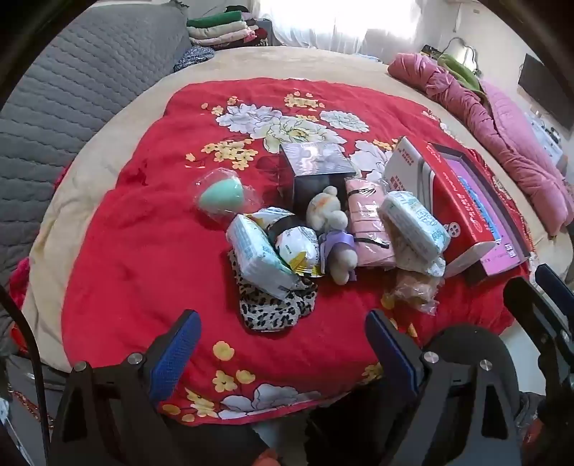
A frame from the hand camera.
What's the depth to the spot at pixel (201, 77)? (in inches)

24.2 in

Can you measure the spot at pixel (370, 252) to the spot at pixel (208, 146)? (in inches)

12.0 in

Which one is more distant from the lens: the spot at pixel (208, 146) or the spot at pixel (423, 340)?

the spot at pixel (208, 146)

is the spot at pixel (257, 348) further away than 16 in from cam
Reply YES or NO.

NO

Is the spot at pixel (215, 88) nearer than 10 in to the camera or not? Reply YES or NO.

NO

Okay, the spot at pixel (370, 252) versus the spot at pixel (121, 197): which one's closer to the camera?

the spot at pixel (370, 252)

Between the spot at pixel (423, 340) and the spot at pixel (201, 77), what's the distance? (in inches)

39.8 in

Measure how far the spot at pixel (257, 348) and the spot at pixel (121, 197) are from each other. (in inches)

11.5 in

